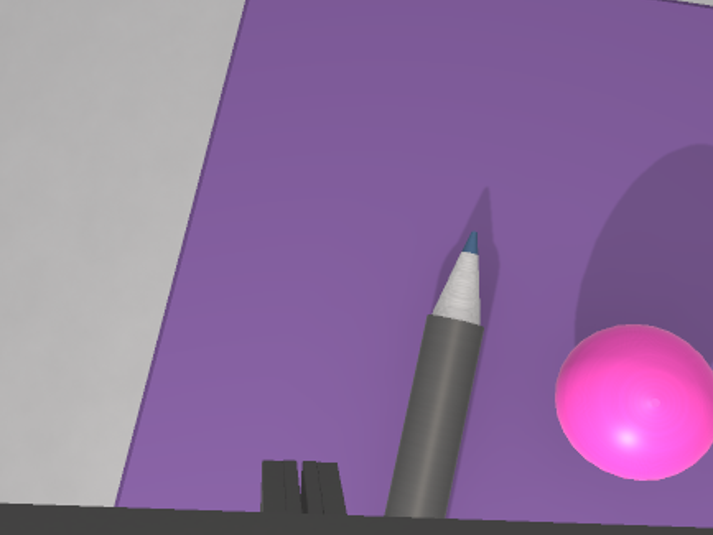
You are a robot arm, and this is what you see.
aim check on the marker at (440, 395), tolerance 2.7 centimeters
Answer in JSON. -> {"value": false}
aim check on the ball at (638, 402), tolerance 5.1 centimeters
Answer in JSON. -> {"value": false}
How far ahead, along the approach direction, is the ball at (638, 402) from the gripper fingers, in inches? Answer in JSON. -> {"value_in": 3.5}
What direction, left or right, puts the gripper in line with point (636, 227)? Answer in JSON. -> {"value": "right"}
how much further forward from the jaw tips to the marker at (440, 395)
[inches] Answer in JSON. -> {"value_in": 4.7}
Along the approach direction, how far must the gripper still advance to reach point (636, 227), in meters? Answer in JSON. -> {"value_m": 0.145}
